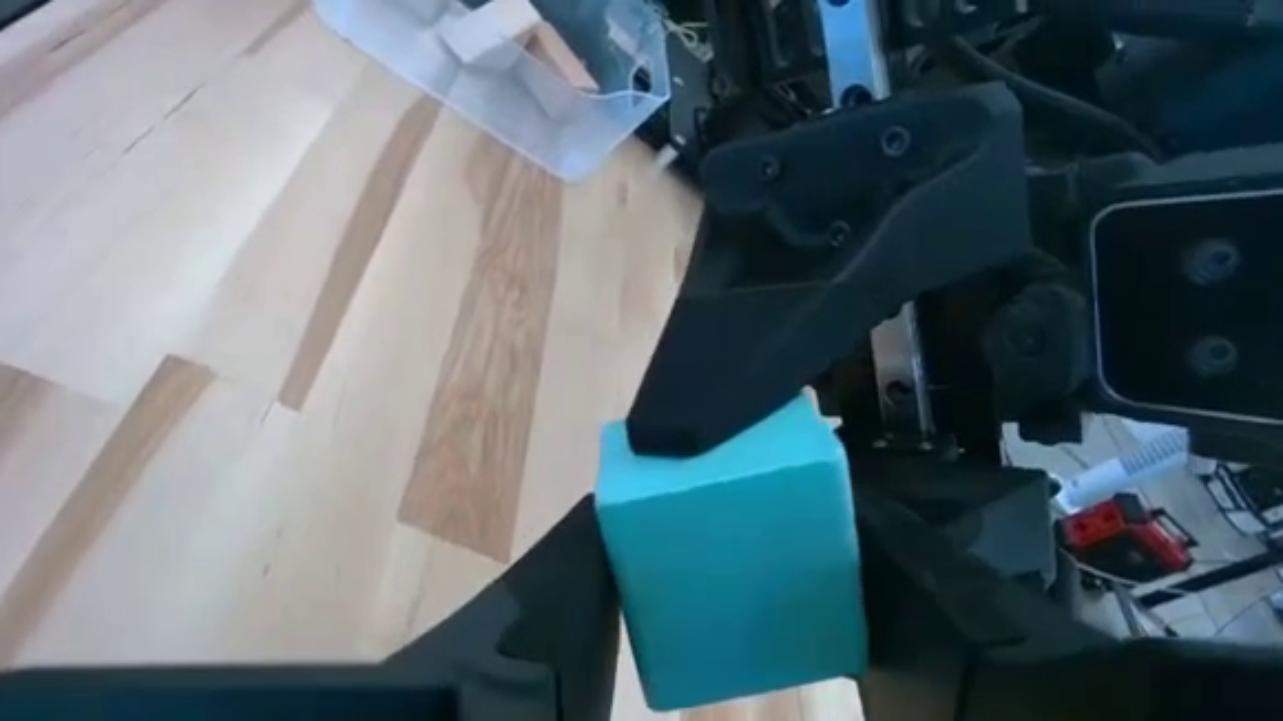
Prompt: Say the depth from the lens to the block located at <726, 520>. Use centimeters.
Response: 8.5

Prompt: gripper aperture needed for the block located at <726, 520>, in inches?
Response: 1.1

